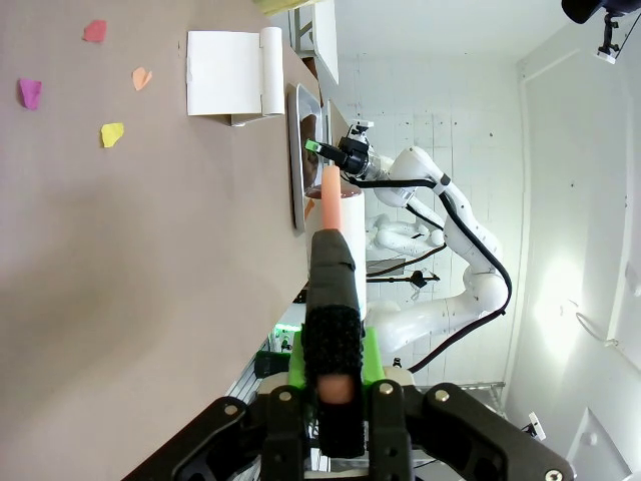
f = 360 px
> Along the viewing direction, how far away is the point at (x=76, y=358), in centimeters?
around 20.7 cm
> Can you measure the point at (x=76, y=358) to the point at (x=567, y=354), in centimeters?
around 342.0 cm
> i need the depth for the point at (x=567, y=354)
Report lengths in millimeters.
around 2628 mm
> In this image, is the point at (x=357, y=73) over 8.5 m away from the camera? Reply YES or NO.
NO
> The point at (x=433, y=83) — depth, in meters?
around 3.689 m
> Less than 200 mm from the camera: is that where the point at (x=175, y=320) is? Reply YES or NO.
NO
